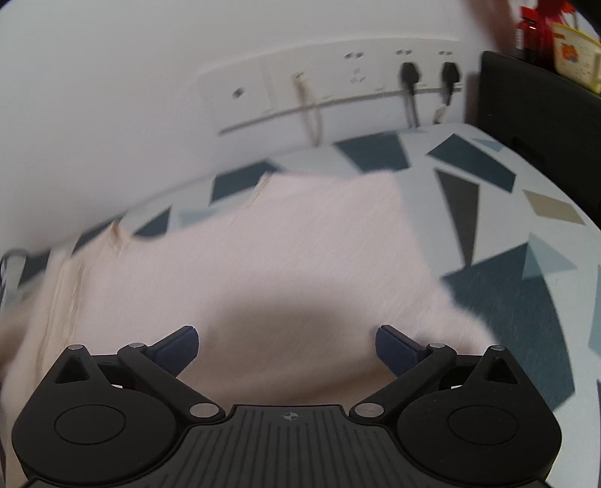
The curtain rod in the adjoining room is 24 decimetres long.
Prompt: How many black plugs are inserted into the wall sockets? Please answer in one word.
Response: Two

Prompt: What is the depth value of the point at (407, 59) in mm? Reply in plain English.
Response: It's roughly 316 mm from the lens.

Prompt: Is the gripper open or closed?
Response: The gripper is open.

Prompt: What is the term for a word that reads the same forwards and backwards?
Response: Such a word is called a palindrome.

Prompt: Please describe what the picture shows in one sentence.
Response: A pale cream garment lies on a surface with a geometric pattern beside a white wall with electrical sockets, with a black gripper in the foreground.

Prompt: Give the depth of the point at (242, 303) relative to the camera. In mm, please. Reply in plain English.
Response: Roughly 200 mm.

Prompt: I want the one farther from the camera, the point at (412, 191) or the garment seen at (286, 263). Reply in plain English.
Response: Probably the point at (412, 191).

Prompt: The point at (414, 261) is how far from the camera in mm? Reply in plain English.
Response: It's 188 mm away.

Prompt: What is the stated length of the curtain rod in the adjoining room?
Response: 24 decimetres

